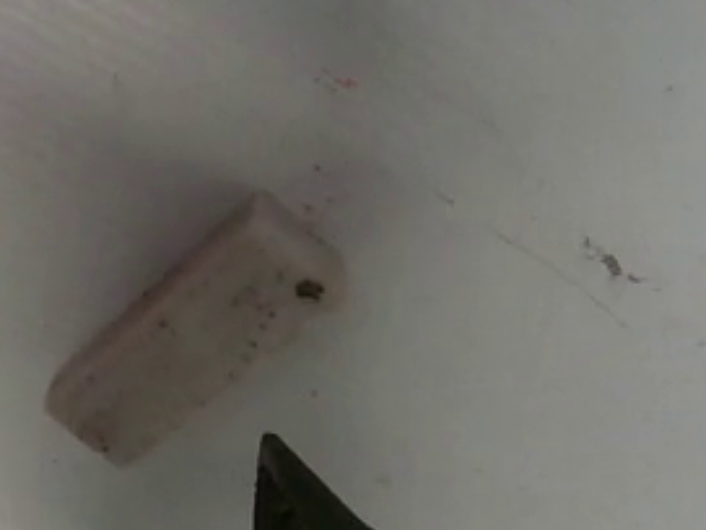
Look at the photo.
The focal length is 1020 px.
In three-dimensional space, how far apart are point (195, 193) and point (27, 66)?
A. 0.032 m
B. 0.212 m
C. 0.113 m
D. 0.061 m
A. 0.032 m

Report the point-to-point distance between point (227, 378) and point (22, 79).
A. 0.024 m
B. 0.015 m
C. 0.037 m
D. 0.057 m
D. 0.057 m

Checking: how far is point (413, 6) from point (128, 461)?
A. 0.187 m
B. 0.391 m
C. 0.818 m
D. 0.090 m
D. 0.090 m

